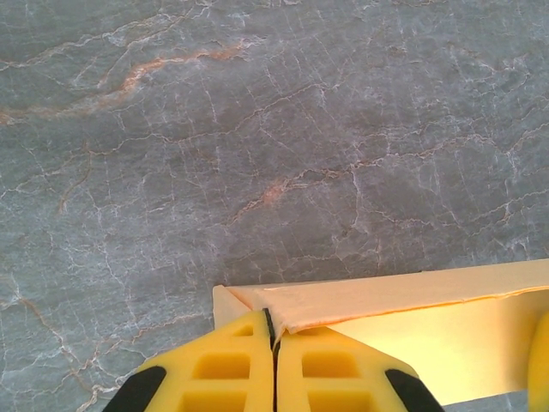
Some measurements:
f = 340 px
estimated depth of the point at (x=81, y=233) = 0.192m.
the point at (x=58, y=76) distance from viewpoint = 0.198m.
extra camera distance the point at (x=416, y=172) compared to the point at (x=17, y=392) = 0.078m.
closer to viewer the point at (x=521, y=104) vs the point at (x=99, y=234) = The point at (x=99, y=234).
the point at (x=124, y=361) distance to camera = 0.190m.
